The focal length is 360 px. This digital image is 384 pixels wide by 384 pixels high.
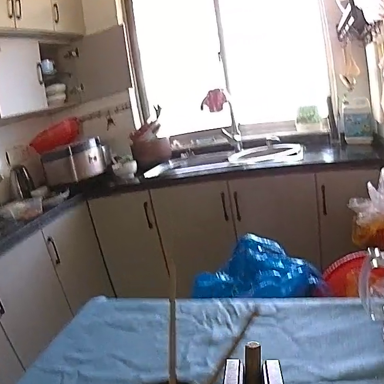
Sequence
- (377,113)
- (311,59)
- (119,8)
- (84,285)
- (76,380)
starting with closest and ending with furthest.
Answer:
(76,380) → (377,113) → (84,285) → (311,59) → (119,8)

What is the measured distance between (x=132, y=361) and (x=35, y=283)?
99.7 centimetres

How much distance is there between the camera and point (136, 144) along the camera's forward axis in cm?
198.5

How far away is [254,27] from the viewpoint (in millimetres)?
1928

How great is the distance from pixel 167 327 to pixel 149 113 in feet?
5.919

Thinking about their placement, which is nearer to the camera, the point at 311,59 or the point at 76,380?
the point at 76,380

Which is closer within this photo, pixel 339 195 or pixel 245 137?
pixel 339 195

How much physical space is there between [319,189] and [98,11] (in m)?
1.729

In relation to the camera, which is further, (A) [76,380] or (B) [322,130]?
(B) [322,130]

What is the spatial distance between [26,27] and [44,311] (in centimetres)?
140.1

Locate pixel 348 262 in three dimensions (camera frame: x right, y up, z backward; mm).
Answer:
(434, -186, -926)

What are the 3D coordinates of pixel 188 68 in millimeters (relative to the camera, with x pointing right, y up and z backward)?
(-38, 752, -2111)

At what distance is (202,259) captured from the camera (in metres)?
1.666

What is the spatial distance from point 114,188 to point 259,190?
2.270 feet

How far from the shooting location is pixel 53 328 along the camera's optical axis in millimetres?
1405

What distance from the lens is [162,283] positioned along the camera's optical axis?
1782 millimetres

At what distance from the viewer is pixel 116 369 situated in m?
0.518

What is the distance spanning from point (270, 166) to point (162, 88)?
1036 millimetres

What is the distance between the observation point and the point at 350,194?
1381 mm

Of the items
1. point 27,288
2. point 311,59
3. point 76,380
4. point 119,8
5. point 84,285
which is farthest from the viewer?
point 119,8

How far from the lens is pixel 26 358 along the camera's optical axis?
3.981 feet

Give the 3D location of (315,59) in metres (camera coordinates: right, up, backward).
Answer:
(0.650, 0.781, -1.864)

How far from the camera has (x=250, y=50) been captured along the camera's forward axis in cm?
196.7
